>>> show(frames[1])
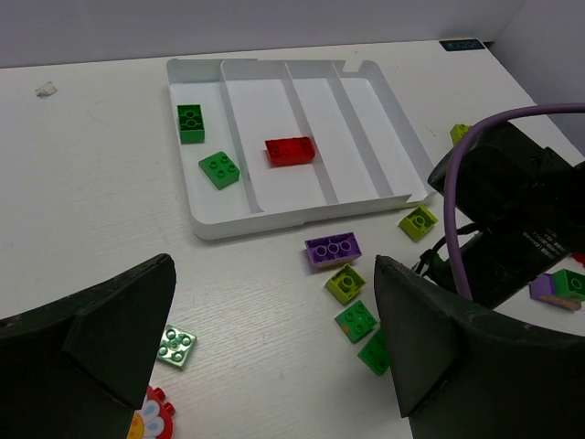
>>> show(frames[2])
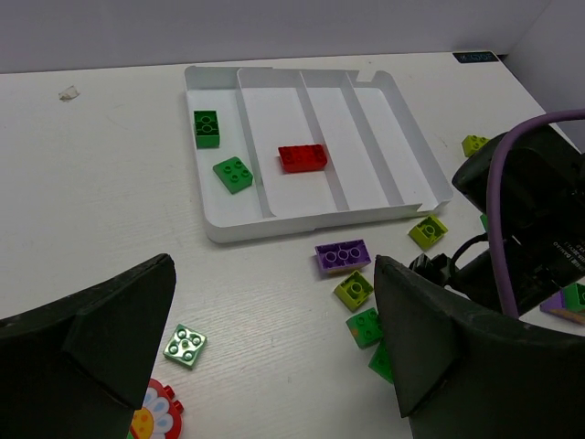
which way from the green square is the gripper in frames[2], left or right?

right

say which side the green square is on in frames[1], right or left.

left

